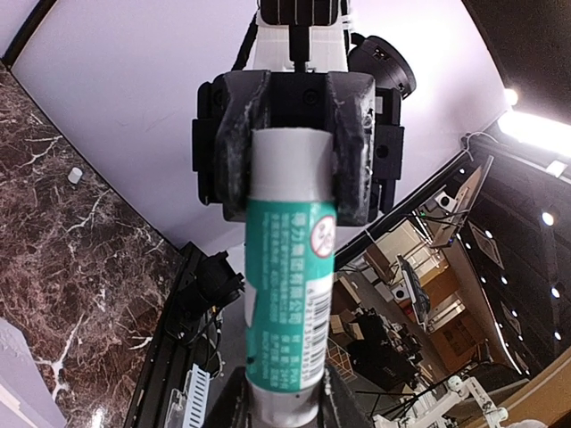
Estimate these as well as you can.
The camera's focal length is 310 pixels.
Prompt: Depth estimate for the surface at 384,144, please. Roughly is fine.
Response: 14 cm

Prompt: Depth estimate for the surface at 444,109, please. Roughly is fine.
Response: 65 cm

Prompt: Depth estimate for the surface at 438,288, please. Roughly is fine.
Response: 495 cm

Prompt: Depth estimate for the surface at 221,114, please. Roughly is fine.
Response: 14 cm

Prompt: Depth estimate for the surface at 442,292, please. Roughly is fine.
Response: 491 cm

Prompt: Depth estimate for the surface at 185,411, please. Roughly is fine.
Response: 39 cm

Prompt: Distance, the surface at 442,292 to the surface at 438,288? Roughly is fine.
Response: 11 cm

